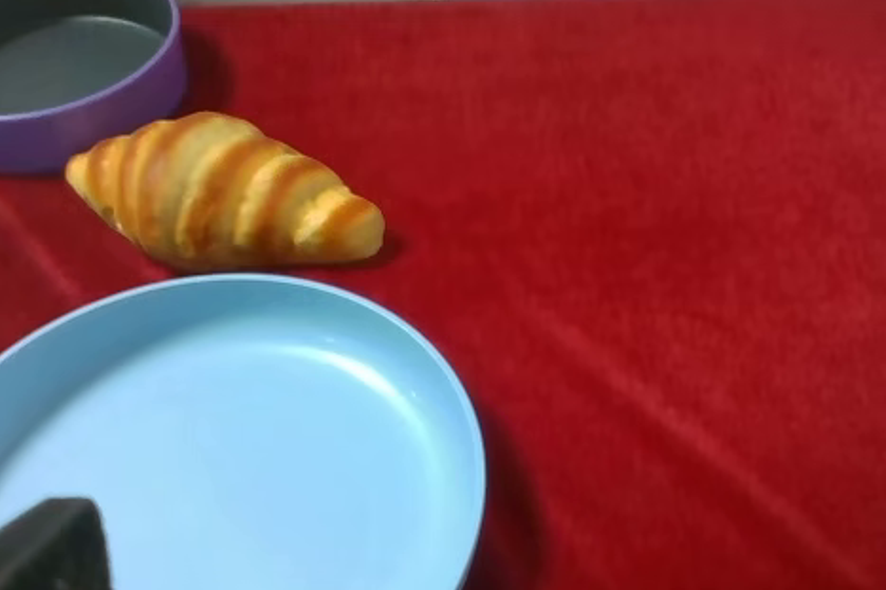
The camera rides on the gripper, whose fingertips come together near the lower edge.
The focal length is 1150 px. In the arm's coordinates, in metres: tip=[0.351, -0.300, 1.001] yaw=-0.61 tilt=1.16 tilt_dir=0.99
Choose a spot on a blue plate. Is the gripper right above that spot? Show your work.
Blue plate: at (194, 482)
Spot straight below the gripper: below the picture
Error right in the picture ≈ -0.124 m
Error up in the picture ≈ 0.181 m
Picture right, in the arm's axes = (cos(yaw), sin(yaw)) = (cos(-0.61), sin(-0.61)) = (0.820, -0.573)
Picture up, in the arm's axes = (-sin(yaw), cos(yaw)) = (0.573, 0.820)
Move = error right · picture right + error up · picture up = -0.124 · (0.820, -0.573) + 0.181 · (0.573, 0.820) = (0.002, 0.219) m
Target = tip + move = (0.351, -0.300) + (0.002, 0.219) = (0.353, -0.081) m
Distance to move = √(0.002² + 0.219²) = 0.219 m
Lined up (within 0.02 m)? 0.219 ≥ 0.02, so no
